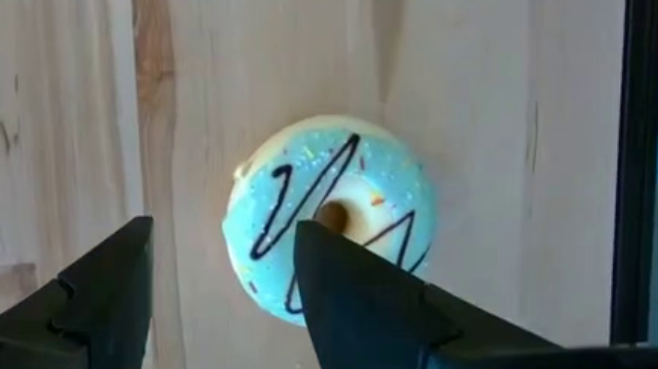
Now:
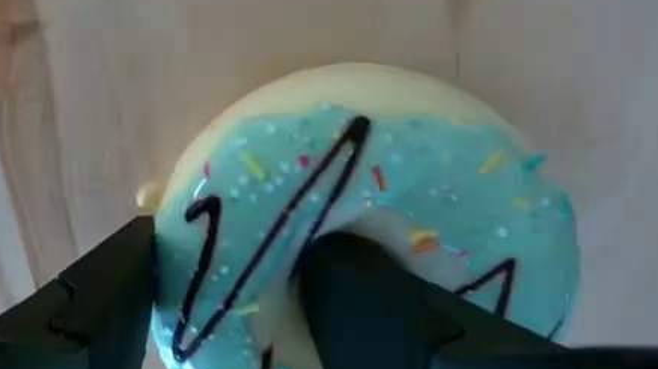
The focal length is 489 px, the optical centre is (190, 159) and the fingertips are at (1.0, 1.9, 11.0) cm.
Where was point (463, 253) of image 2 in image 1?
[394, 206]
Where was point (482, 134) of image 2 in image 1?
[402, 150]
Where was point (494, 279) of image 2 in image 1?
[405, 220]
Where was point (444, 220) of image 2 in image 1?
[387, 188]
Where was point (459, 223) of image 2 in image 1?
[393, 190]
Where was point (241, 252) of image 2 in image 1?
[297, 196]
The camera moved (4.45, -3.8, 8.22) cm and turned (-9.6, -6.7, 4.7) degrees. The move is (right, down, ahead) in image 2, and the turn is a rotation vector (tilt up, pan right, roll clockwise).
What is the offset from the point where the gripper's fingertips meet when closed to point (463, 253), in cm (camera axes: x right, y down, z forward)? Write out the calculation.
Same point in image 1: (394, 206)
Lens distortion: small
Corrected for the turn = (394, 206) rotated by (9.6, 6.7, -4.7) degrees = (465, 104)
Shift in y = 104 - 253 = -149 px
Pixels from centre = 104 - 159 = -55 px
Depth = (focal length * move down - pixels from centre * move ahead) / shift = (489 * (-3.8) - (-55) * 8.22) / (-149) = (-1858.2 - (-452.1)) / (-149) = -1406.1 / (-149) = 9.4 cm
Right of the camera = (x - centre x) * depth / focal length = (463 - 190) * 9.4 / 489 = 5.2 cm
Down from the camera = (y - centre y) * depth / focal length = (253 - 159) * 9.4 / 489 = 1.8 cm
Offset = (right, down, depth) - fingertips = (5.2, 1.8, 9.4) - (1.0, 1.9, 11.0) = (4.2, -0.1, -1.6) cm
Would closing now pinch that exact spot? maybe
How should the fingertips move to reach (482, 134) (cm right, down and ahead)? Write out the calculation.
Same point in image 1: (402, 150)
Lens distortion: small
Corrected for the turn = (402, 150) rotated by (9.6, 6.7, -4.7) degrees = (474, 42)
Shift in y = 42 - 134 = -92 px
Pixels from centre = 42 - 159 = -117 px
Depth = (focal length * move down - pixels from centre * move ahead) / shift = (489 * (-3.8) - (-117) * 8.22) / (-92) = (-1858.2 - (-961.74)) / (-92) = -896.46 / (-92) = 9.7 cm
Right of the camera = (x - centre x) * depth / focal length = (482 - 190) * 9.7 / 489 = 5.8 cm
Down from the camera = (y - centre y) * depth / focal length = (134 - 159) * 9.7 / 489 = -0.5 cm
Offset = (right, down, depth) - fingertips = (5.8, -0.5, 9.7) - (1.0, 1.9, 11.0) = (4.8, -2.4, -1.3) cm
Would closing now pinch that exact spot? no
